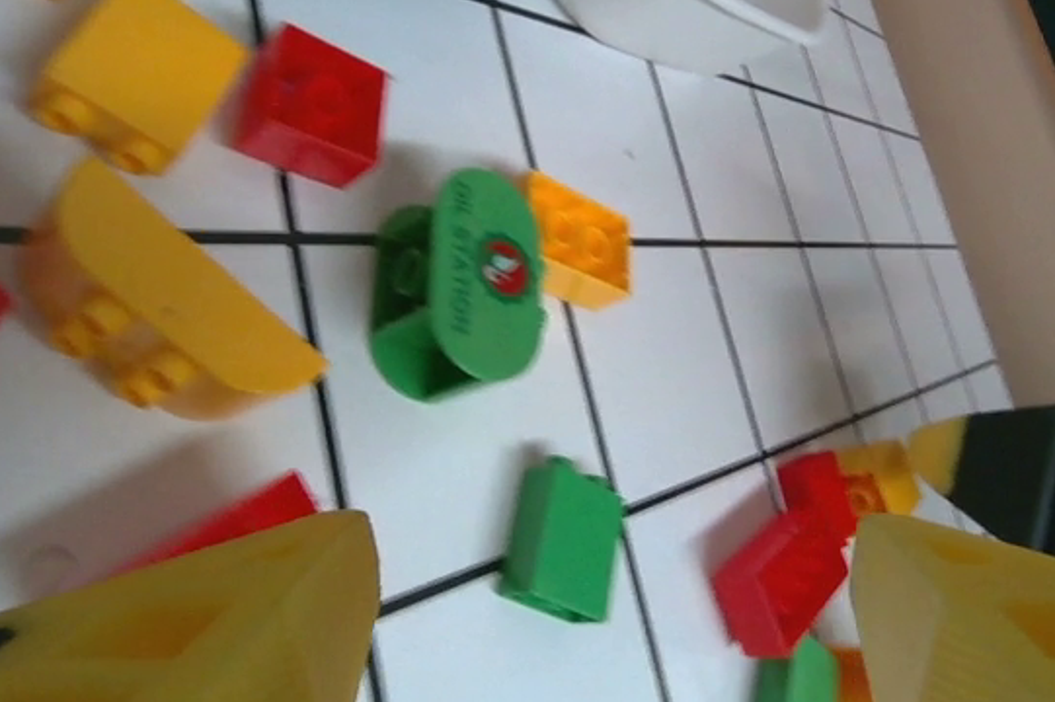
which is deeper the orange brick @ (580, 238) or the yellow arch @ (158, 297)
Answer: That would be the orange brick.
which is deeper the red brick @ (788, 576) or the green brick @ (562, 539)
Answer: That would be the red brick.
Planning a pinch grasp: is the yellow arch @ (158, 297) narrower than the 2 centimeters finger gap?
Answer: nope
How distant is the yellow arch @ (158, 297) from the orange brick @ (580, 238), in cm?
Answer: approx 14.1 centimeters
